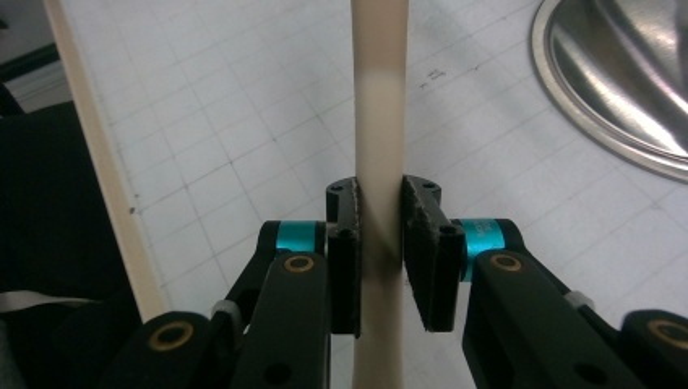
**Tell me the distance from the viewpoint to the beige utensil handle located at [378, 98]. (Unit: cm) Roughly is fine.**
9 cm

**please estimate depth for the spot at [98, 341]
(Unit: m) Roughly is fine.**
0.23 m

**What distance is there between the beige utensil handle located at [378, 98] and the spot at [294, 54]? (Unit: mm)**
123 mm

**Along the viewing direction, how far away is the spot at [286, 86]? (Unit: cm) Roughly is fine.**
19 cm

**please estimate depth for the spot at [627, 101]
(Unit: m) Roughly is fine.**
0.16 m

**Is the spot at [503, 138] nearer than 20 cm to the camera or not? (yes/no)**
Yes

